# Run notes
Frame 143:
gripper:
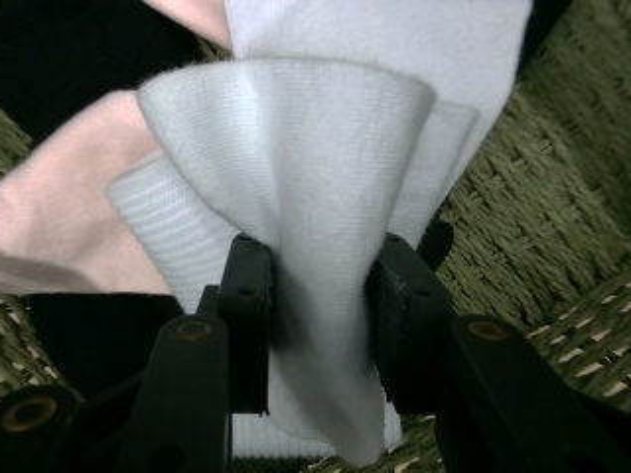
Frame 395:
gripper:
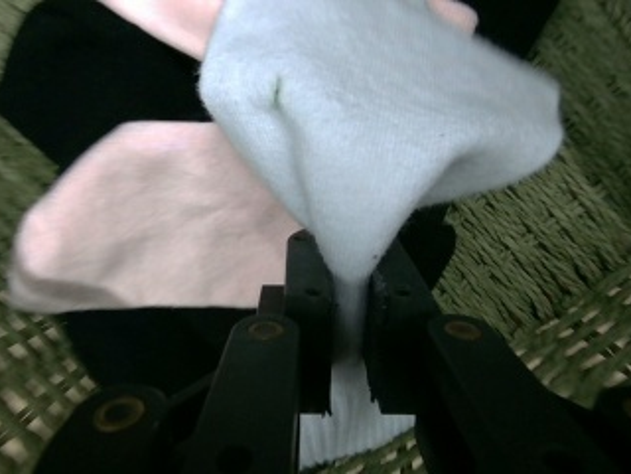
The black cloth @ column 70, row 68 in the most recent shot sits 6 inches from the camera.
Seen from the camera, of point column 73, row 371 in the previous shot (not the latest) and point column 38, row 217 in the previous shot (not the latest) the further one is point column 73, row 371 in the previous shot (not the latest).
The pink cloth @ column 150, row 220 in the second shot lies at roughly 6 inches from the camera.
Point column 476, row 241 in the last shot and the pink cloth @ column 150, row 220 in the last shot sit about 5 inches from each other.
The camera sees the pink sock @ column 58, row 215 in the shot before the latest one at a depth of 5 inches.
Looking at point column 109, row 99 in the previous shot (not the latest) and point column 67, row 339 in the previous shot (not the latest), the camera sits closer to point column 109, row 99 in the previous shot (not the latest).
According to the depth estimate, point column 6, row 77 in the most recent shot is 7 inches from the camera.
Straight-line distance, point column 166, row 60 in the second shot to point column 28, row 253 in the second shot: 3 inches.
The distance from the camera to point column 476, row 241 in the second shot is 7 inches.
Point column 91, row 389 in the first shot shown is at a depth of 7 inches.
